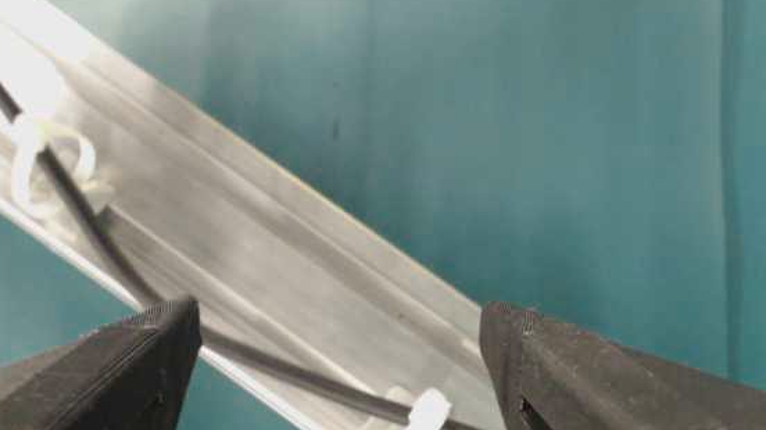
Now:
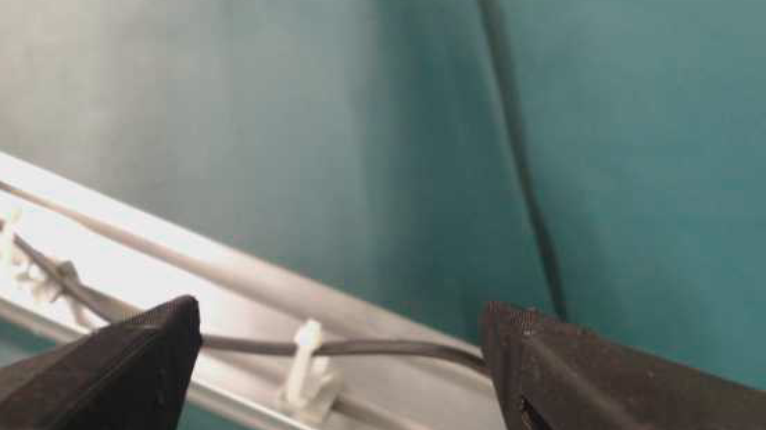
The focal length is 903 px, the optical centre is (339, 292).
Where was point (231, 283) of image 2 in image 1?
[321, 253]
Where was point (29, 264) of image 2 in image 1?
[53, 179]
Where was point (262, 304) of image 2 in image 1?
[359, 293]
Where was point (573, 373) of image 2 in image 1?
on the gripper
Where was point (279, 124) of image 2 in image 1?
out of view
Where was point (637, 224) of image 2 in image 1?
out of view
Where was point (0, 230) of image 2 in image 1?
[12, 118]
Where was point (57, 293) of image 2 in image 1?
[86, 226]
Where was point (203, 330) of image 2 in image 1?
[274, 317]
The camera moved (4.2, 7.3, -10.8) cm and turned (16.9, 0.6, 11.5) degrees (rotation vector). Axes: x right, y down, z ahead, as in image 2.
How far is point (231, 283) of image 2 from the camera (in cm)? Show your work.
Match in image 1: (321, 253)
Lens distortion: small
Without the rotation = (321, 253) rotated by (-16.9, -0.6, -11.5) degrees = (331, 528)
Parallax in y = 528 - 283 = 245 px
Pixels from centre = 528 - 292 = 236 px
Depth = (focal length * move down - pixels from centre * move ahead) / parallax = (903 * 7.3 - 236 * (-10.8)) / 245 = (6591.9 - (-2548.8)) / 245 = 9140.7 / 245 = 37.3 cm
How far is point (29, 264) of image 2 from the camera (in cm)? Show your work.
Match in image 1: (53, 179)
Lens distortion: small
Without the rotation = (53, 179) rotated by (-16.9, -0.6, -11.5) degrees = (48, 508)
Parallax in y = 508 - 264 = 244 px
Pixels from centre = 508 - 292 = 216 px
Depth = (focal length * move down - pixels from centre * move ahead) / parallax = (903 * 7.3 - 216 * (-10.8)) / 244 = (6591.9 - (-2332.8)) / 244 = 8924.7 / 244 = 36.6 cm
